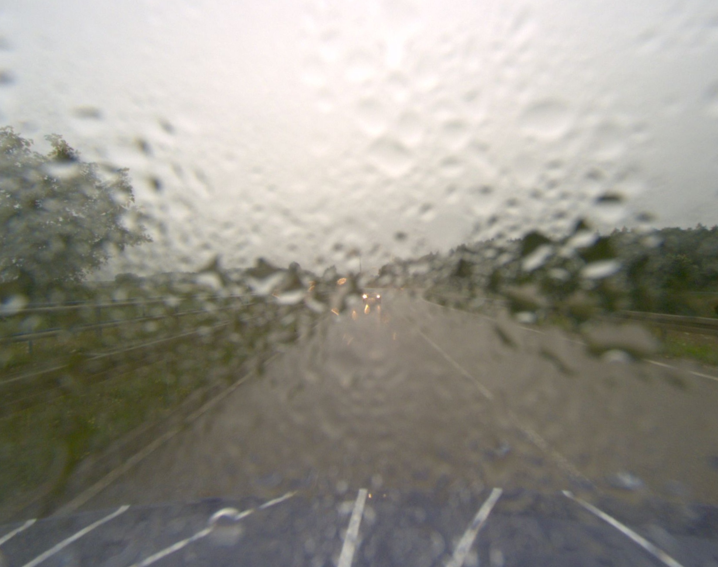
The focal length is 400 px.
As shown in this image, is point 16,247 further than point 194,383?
Yes

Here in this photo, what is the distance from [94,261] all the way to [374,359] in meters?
11.1

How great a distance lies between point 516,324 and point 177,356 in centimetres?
1275

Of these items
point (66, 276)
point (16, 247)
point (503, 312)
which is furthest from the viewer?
point (503, 312)

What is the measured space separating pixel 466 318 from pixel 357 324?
5184mm

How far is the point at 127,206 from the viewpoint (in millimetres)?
12328

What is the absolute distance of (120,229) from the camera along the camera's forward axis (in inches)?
534

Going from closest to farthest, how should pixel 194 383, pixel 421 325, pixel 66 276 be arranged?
pixel 194 383, pixel 66 276, pixel 421 325

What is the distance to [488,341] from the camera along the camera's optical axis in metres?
11.0

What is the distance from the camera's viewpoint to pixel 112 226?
13.3 metres

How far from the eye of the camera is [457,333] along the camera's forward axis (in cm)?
1302

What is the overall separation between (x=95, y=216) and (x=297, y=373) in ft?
27.4

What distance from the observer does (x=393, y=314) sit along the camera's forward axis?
73.5 ft

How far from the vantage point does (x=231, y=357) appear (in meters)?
8.15

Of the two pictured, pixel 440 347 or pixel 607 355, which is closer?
pixel 607 355

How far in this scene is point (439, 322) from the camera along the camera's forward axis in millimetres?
16889

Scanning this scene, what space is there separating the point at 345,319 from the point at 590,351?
40.1 feet

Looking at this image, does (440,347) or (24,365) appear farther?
(440,347)

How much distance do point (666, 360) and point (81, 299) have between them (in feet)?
49.5

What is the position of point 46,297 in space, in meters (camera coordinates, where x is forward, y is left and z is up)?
(10.77, 8.27, -0.39)

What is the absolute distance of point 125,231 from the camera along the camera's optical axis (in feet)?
42.6

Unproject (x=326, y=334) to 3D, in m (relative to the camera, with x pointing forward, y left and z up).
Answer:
(14.18, 1.07, -1.82)

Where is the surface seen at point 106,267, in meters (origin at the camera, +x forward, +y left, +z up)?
(12.66, 7.87, 0.49)
